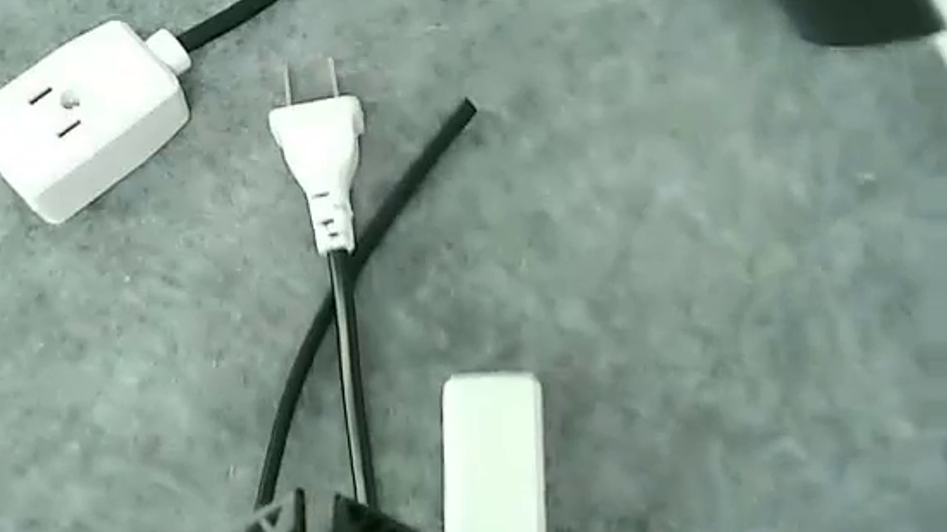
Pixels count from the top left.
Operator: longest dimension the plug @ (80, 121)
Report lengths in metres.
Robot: ~0.056m
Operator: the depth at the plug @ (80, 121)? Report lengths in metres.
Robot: ~0.194m
